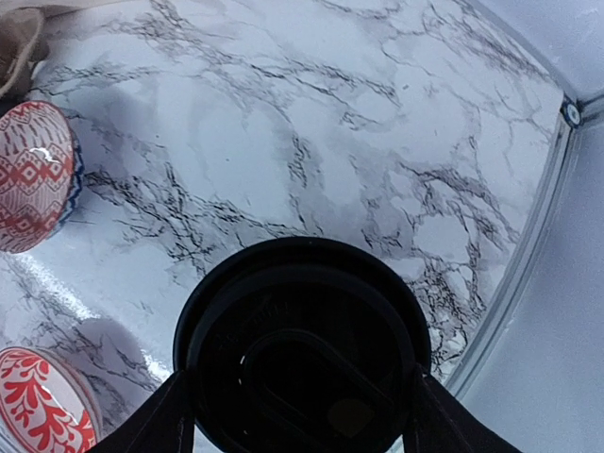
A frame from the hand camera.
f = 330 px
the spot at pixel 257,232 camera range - 24.4 cm
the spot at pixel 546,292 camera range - 25.6 cm
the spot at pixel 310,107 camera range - 25.3 cm
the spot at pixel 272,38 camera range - 25.5 cm
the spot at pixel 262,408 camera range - 8.9 cm
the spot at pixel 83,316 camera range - 23.0 cm
